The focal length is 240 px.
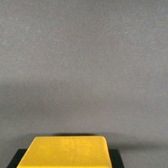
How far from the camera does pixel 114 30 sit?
0.563 feet

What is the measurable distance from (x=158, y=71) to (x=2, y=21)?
118mm

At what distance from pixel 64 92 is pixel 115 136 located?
5.0cm

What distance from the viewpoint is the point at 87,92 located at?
0.18 metres

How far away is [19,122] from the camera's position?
6.97 inches

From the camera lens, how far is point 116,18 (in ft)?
0.56

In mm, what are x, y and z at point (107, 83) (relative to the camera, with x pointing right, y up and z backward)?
(17, 1, -176)

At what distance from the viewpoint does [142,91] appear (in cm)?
17.8

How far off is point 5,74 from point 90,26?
0.07 meters

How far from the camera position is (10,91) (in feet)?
0.57

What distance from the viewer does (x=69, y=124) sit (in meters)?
0.18

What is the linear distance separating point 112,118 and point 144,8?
0.08 meters

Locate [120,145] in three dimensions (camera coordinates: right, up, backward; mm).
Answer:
(27, -46, -182)

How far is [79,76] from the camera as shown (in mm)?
174

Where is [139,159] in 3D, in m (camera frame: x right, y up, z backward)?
(0.042, -0.057, -0.185)

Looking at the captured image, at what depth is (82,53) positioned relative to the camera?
17.3 centimetres

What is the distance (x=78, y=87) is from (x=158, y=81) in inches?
2.32

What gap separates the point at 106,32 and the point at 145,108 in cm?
6.2
